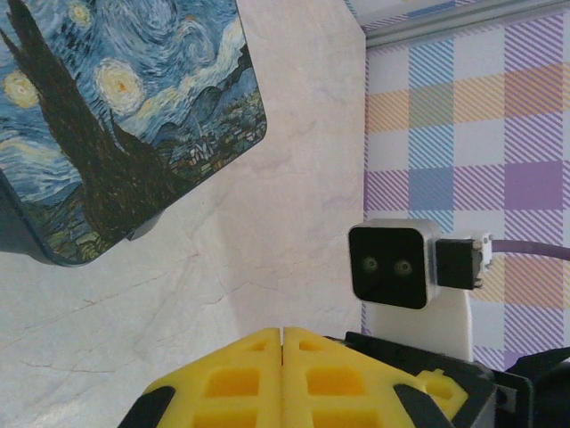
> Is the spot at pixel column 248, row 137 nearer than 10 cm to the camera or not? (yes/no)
No
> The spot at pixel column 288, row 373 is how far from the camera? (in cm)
~6.7 cm
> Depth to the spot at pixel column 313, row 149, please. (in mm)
~508 mm
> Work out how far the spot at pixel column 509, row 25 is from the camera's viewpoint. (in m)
~0.659 m
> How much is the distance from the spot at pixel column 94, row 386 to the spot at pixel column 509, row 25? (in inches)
~33.5 in
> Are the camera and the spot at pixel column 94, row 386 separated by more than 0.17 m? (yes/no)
Yes
